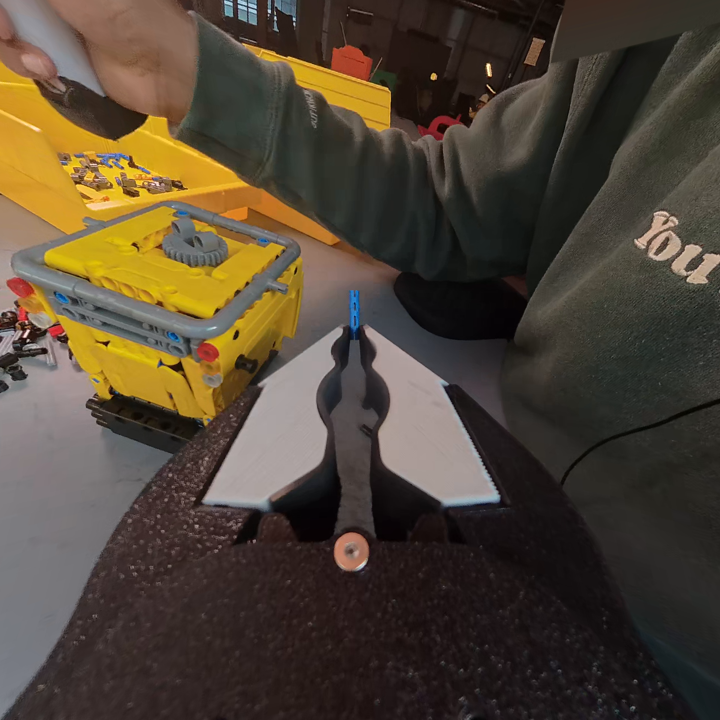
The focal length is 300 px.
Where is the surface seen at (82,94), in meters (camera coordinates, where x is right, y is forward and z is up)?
(-0.165, 0.180, 0.158)

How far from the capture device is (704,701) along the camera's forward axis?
13.0 centimetres

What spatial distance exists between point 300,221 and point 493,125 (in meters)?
0.25

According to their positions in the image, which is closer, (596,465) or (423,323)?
(596,465)

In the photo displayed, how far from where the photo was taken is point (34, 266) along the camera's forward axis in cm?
11.5

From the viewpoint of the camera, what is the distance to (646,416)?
0.17m

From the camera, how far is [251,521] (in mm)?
61

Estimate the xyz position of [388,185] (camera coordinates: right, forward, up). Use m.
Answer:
(0.026, 0.280, 0.162)

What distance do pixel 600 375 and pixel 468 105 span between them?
5482 mm

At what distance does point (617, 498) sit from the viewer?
6.62 inches

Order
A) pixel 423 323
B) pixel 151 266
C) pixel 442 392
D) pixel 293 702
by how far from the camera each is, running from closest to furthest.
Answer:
pixel 293 702
pixel 442 392
pixel 151 266
pixel 423 323

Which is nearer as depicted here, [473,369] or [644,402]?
[644,402]

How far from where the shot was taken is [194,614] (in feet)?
0.15

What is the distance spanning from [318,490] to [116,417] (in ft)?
0.51

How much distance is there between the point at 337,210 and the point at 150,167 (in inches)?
14.97

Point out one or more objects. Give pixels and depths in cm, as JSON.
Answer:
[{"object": "thin blue plastic axle pin", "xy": [354, 313], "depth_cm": 15.1}]

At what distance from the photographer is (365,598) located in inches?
1.84

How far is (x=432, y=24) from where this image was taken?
3855mm
